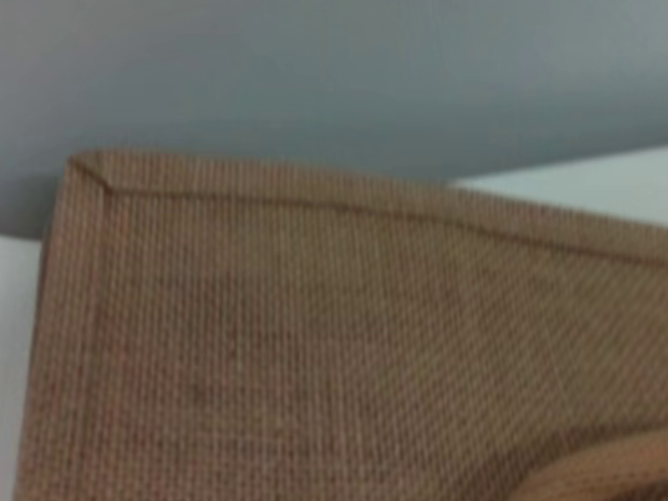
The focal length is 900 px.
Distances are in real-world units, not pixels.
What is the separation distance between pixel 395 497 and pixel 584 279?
109 mm

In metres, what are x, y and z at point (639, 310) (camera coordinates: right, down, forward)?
(0.096, 0.019, 0.290)

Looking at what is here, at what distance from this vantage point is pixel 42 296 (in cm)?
24.0

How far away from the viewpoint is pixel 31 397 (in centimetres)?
21.6

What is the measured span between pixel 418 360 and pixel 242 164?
81mm

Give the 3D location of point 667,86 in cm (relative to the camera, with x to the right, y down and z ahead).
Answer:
(12.3, -6.1, 34.3)

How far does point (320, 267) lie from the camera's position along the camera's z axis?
26.5cm

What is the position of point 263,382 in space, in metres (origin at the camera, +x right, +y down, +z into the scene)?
(-0.019, 0.035, 0.235)

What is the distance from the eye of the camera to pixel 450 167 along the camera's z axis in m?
0.336

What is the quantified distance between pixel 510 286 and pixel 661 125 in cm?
12.0

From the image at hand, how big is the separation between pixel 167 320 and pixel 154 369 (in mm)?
16

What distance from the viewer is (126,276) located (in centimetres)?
24.8

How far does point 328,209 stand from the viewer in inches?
10.98

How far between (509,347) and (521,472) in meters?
0.041

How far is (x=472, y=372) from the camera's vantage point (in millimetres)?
255

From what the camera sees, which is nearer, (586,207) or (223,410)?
(223,410)

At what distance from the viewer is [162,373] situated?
0.230m

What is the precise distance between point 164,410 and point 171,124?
0.098 m

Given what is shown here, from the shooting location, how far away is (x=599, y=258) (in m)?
0.300
